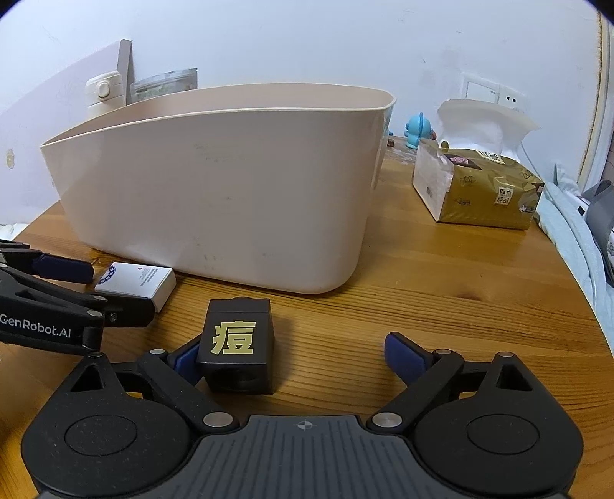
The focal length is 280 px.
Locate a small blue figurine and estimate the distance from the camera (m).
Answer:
(418, 130), 0.450 m

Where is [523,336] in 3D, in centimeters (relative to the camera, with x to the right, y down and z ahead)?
(16.0, 4.8, 15.9)

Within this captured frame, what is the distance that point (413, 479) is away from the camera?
3.8cm

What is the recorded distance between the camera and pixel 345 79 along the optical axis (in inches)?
19.41

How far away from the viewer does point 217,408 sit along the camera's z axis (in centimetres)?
6.2

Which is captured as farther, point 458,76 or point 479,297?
point 458,76

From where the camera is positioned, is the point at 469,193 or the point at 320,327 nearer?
the point at 320,327

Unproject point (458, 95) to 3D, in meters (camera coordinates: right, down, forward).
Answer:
(0.327, -0.368, 0.456)

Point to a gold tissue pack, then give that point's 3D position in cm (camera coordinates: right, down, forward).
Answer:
(479,184), at (17.2, -8.4, 23.3)

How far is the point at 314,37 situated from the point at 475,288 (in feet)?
1.83

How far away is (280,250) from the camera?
0.507 feet

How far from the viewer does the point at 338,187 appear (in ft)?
0.42

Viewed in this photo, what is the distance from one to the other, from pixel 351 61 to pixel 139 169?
53.2cm

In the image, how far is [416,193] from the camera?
0.32 meters

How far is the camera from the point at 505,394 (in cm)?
5.7

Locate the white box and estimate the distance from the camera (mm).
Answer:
(136, 282), 179 mm

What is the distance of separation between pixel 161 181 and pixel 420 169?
28.9 centimetres

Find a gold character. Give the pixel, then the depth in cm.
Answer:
[236, 343], 11.5 cm

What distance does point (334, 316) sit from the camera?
0.18 meters

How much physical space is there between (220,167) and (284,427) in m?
0.11

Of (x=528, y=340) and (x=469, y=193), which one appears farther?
(x=469, y=193)
